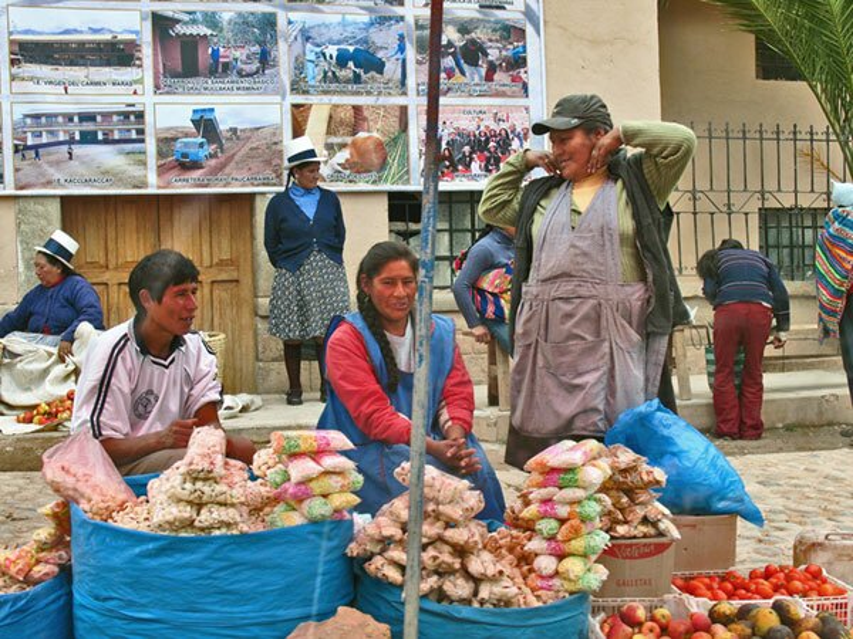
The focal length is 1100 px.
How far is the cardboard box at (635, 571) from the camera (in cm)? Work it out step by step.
Endpoints: (599, 560), (674, 560)
Physical size ≈ 24.2 cm
Size in pixels = 674 - 599 = 75 px
Distance from the camera = focal length × physical size / size in pixels = 1100 × 24.2 / 75 = 354.9 cm
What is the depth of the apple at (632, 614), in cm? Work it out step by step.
Endpoints: (619, 614), (646, 614)
Physical size ≈ 8.3 cm
Size in pixels = 646 - 619 = 27 px
Distance from the camera = focal length × physical size / size in pixels = 1100 × 8.3 / 27 = 338.1 cm
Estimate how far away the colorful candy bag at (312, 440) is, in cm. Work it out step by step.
Endpoints: (269, 444), (351, 441)
Physical size ≈ 23.4 cm
Size in pixels = √((351 - 269)² + (444 - 441)²) = 82 px
Distance from the camera = focal length × physical size / size in pixels = 1100 × 23.4 / 82 = 313.9 cm
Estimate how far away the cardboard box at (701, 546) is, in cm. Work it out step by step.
Endpoints: (675, 544), (736, 544)
Physical size ≈ 21.9 cm
Size in pixels = 736 - 675 = 61 px
Distance from the camera = focal length × physical size / size in pixels = 1100 × 21.9 / 61 = 394.9 cm
